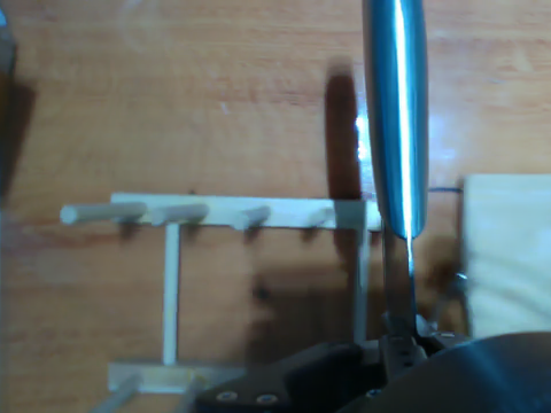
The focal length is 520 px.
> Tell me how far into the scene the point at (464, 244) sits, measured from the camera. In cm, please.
roughly 33.8 centimeters
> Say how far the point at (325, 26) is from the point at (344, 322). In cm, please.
roughly 20.8 centimeters
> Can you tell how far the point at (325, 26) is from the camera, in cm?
roughly 36.1 centimeters
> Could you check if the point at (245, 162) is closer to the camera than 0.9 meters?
yep
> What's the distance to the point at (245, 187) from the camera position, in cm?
roughly 37.1 centimeters
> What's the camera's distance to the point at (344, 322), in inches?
roughly 14.4 inches
